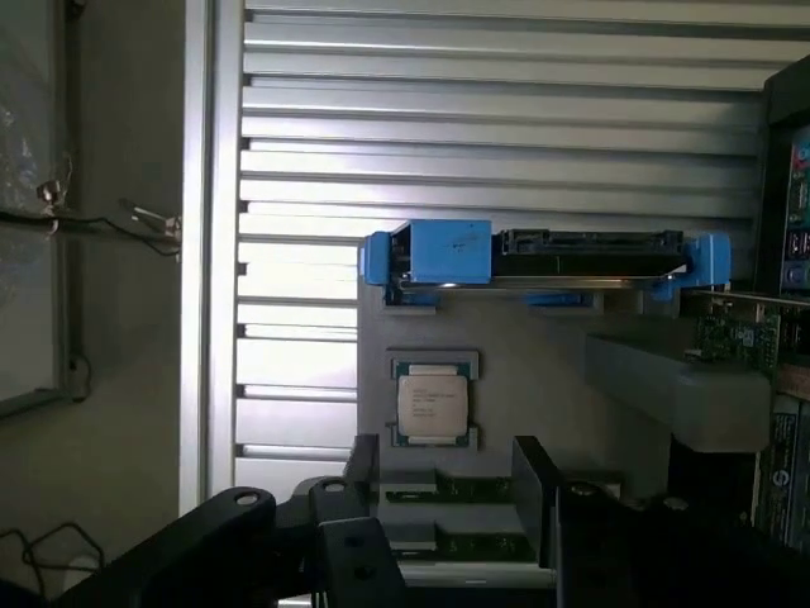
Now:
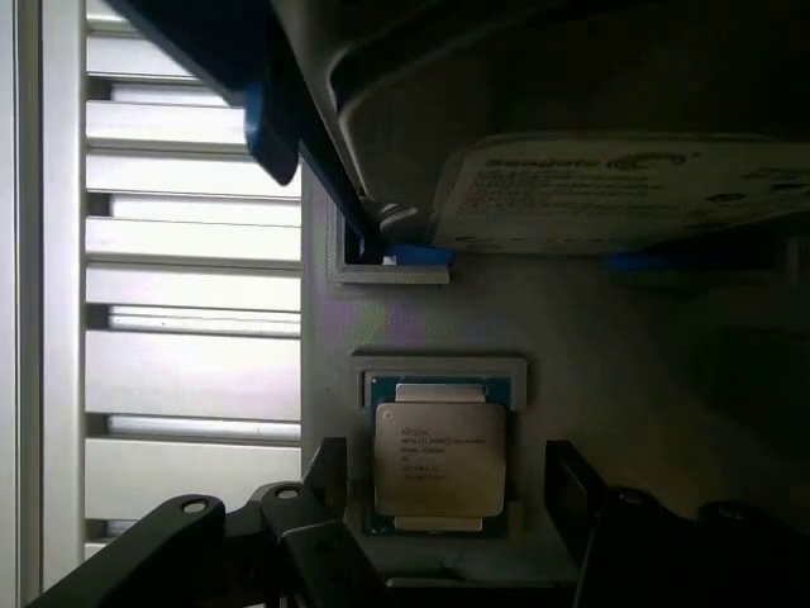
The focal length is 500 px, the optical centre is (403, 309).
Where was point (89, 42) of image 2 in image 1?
[240, 181]
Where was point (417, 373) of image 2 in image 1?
[420, 359]
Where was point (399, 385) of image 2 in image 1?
[411, 366]
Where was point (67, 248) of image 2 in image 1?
[226, 293]
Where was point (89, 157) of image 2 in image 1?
[238, 243]
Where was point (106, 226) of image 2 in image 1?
[248, 280]
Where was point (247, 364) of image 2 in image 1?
[326, 356]
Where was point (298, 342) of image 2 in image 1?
[355, 344]
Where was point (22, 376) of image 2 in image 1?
[200, 364]
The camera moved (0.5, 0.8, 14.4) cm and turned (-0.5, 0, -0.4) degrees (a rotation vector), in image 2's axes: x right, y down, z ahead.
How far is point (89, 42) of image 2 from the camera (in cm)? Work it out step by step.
In image 1: (240, 181)
Lens distortion: small
Corrected for the turn = (240, 181) rotated by (0.5, 0, 0.4) degrees = (241, 175)
Parallax in x = 241 - 89 = 152 px
Pixels from centre = 241 - 403 = -162 px
Depth = (focal length × move right - pixels from centre × move ahead) / parallax = (500 × 0.5 - (-162) × 14.4) / 152 = (250 - (-2332.8)) / 152 = 2582.8 / 152 = 17.0 cm
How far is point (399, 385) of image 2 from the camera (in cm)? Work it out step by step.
In image 1: (411, 366)
Lens distortion: small
Corrected for the turn = (411, 366) rotated by (0.5, 0, 0.4) degrees = (411, 362)
Parallax in y = 362 - 385 = -23 px
Pixels from centre = 362 - 309 = 53 px
Depth = (focal length × move down - pixels from centre × move ahead) / parallax = (500 × 0.8 - 53 × 14.4) / (-23) = (400 - 763.2) / (-23) = -363.2 / (-23) = 15.8 cm
